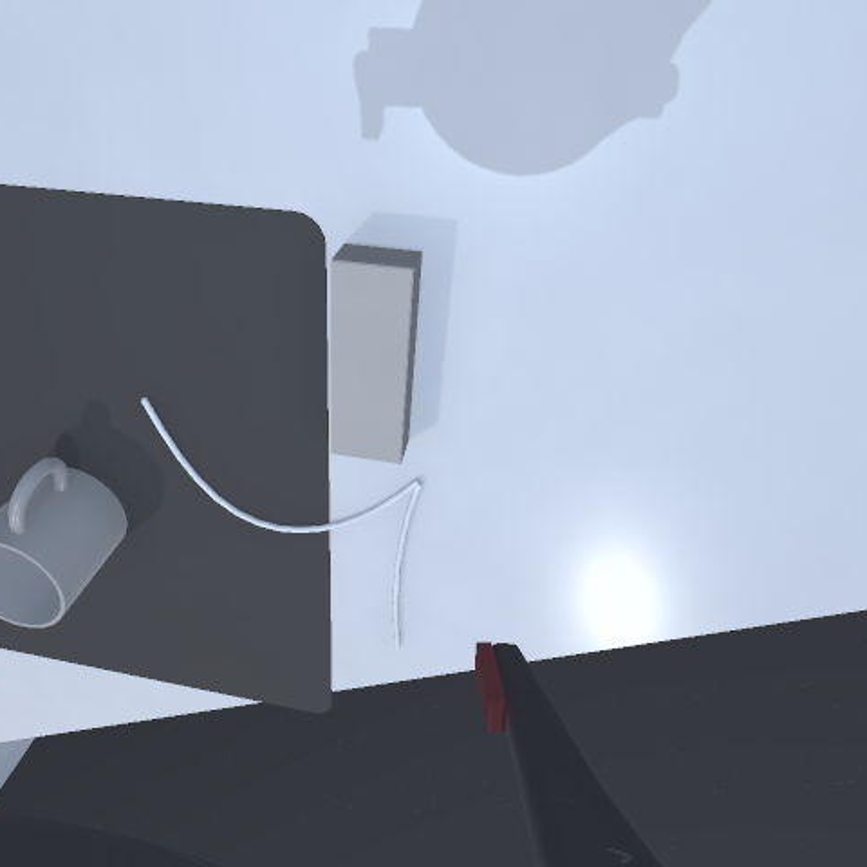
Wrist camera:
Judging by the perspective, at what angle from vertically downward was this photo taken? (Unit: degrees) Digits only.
33
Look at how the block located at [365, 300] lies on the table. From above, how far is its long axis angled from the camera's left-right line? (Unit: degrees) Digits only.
85
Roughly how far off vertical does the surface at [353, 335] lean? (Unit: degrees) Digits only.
90
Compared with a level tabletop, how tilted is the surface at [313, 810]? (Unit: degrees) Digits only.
90
